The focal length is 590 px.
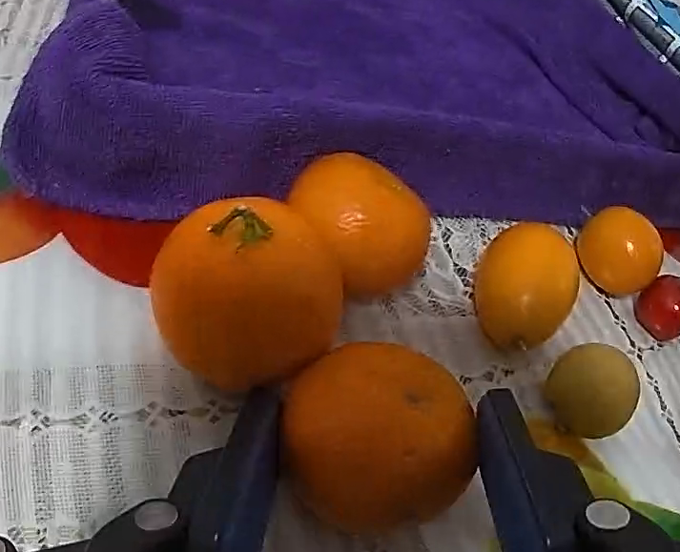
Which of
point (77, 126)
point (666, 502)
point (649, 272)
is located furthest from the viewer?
point (649, 272)

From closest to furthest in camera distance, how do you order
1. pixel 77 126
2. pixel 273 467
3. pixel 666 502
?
pixel 273 467, pixel 77 126, pixel 666 502

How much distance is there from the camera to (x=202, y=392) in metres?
0.131

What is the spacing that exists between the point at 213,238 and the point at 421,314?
0.076 metres

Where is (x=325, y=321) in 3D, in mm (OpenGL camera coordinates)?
(-3, -10, -122)

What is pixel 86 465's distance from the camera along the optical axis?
0.110 m

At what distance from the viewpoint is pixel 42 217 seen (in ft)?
0.470

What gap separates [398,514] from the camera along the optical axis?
4.06 inches

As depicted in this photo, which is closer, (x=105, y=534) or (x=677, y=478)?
(x=105, y=534)

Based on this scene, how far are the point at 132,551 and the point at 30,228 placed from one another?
102 millimetres

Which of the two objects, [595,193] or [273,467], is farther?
[595,193]

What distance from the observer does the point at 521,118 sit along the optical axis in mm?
258

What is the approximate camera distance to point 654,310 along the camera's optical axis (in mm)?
194

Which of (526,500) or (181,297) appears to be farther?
(181,297)

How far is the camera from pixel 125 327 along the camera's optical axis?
0.440 feet

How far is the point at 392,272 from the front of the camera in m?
0.146

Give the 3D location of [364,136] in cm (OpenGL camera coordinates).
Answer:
(0.7, 3.8, -15.9)

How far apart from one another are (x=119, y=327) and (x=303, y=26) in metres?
0.171

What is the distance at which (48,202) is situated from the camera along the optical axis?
0.146 meters

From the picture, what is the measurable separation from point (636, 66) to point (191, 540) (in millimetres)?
367

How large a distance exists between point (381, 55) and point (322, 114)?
11.9cm

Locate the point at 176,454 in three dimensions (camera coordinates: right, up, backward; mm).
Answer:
(-35, -38, -120)

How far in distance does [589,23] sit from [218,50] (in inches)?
10.64
